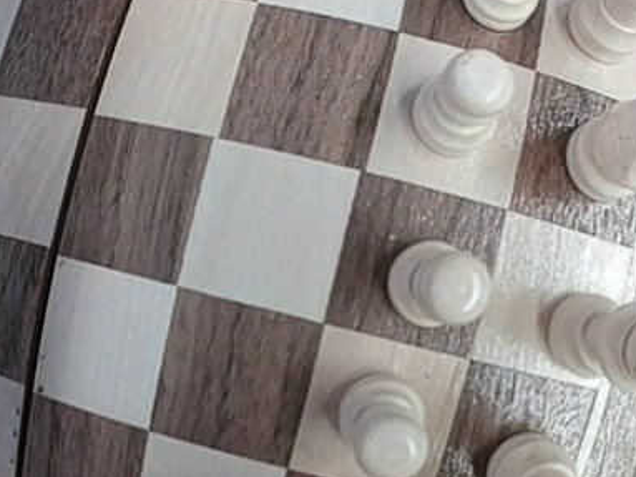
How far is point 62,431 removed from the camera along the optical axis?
0.361 feet

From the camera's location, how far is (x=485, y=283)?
8.3cm

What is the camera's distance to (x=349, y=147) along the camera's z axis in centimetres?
11.1

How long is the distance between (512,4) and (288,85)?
0.157 ft

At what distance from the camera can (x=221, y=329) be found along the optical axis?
0.361 ft

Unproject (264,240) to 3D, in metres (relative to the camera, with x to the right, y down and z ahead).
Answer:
(-0.010, 0.000, 0.111)

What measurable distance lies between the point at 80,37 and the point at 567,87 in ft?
0.346

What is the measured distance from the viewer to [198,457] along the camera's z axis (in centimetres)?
10.9

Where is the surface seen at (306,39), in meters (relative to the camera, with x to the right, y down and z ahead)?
(-0.002, -0.041, 0.112)

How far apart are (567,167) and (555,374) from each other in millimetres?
43

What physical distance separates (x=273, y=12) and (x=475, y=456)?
100 millimetres

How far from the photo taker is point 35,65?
0.115 metres

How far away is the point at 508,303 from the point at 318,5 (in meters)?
0.072

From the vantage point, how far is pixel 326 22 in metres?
0.112

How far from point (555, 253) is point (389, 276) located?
0.034 metres

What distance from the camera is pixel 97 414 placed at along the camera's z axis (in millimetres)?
110

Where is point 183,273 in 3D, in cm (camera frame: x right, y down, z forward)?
(-2.7, 0.7, 11.1)

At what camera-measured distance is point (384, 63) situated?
0.112 metres
